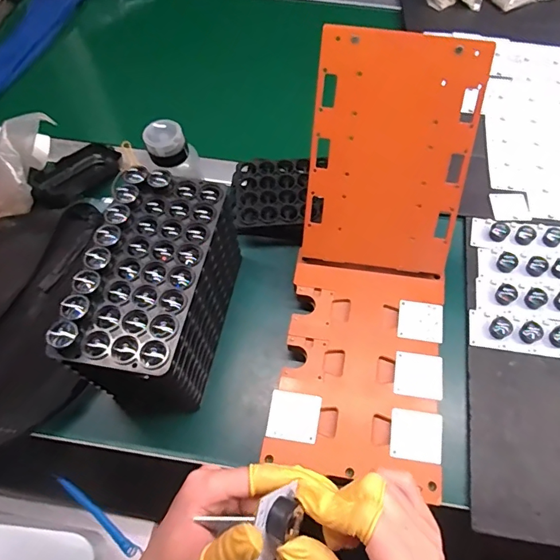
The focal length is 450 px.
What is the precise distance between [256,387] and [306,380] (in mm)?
68

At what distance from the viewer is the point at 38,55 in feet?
2.49

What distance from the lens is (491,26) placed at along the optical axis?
0.74 metres

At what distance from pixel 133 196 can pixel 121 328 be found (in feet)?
0.42

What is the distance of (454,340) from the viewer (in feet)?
1.63

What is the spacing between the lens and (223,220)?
46.7 cm

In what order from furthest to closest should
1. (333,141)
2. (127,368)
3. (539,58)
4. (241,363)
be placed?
1. (539,58)
2. (241,363)
3. (333,141)
4. (127,368)

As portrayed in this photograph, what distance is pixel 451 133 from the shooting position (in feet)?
1.41

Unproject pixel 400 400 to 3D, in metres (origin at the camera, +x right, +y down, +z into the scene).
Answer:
(0.120, 0.120, 0.436)

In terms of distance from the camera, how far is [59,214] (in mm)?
552

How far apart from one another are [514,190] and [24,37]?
2.682ft

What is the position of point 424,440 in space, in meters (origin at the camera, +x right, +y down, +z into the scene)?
(0.138, 0.154, 0.420)

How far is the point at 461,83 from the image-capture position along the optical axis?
0.41m

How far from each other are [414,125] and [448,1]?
1.621 ft

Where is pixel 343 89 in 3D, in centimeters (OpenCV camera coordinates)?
(6.2, -18.6, 43.1)

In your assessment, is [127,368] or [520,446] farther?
[520,446]

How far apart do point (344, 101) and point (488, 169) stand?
0.28 metres

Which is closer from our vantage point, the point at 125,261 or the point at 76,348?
the point at 76,348

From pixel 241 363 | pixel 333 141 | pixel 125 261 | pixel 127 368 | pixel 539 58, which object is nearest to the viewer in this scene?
pixel 127 368

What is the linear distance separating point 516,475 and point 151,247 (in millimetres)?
410

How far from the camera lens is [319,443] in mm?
427

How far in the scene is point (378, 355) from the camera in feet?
1.51

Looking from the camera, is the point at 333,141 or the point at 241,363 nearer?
the point at 333,141
